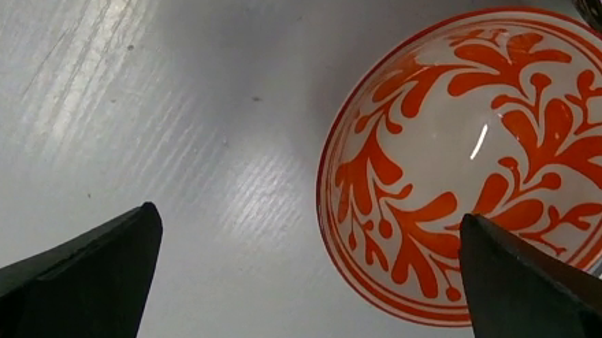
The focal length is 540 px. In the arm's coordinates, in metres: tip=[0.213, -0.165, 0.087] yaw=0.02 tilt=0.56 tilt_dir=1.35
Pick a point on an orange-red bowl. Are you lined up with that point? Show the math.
Orange-red bowl: pixel (480, 162)
Going straight down, the gripper lands at: (288, 139)
Error right in the picture ≈ 0.079 m
Error up in the picture ≈ -0.009 m
Picture right, in the arm's axes = (cos(yaw), sin(yaw)) = (cos(0.02), sin(0.02)) = (1.000, 0.020)
Picture up, in the arm's axes = (-sin(yaw), cos(yaw)) = (-0.020, 1.000)
Move = error right × picture right + error up × picture up = 0.079 × (1.000, 0.020) + (-0.009) × (-0.020, 1.000) = (0.079, -0.007) m
New position = tip + move = (0.213, -0.165) + (0.079, -0.007) = (0.292, -0.172) m
Length of the move = √(0.079² + (-0.007)²) = 0.079 m
Lined up (within 0.02 m)? 0.079 ≥ 0.02, so no
